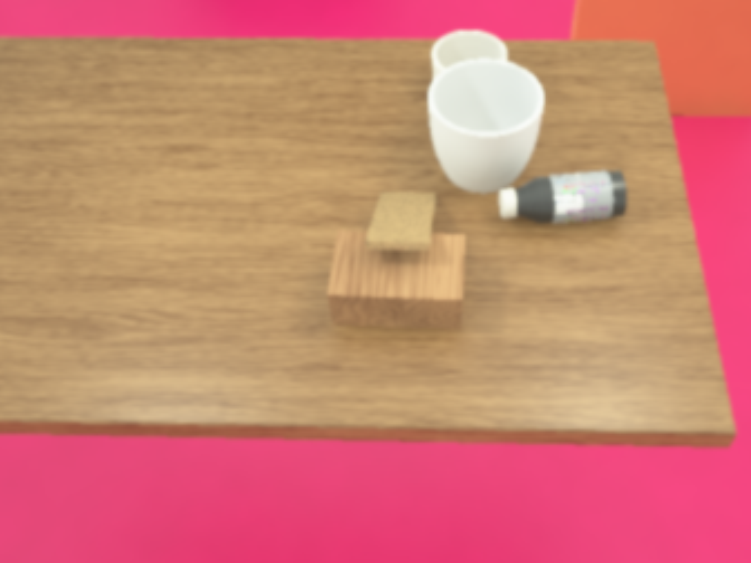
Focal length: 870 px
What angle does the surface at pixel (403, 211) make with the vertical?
61°
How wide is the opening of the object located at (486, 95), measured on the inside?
11.5 cm
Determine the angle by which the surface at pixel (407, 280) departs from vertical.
90°
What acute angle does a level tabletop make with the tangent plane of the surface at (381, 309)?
90°
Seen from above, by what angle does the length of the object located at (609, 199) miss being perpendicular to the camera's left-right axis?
90°
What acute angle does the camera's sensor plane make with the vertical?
52°
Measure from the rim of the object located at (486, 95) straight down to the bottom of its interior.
9.6 cm
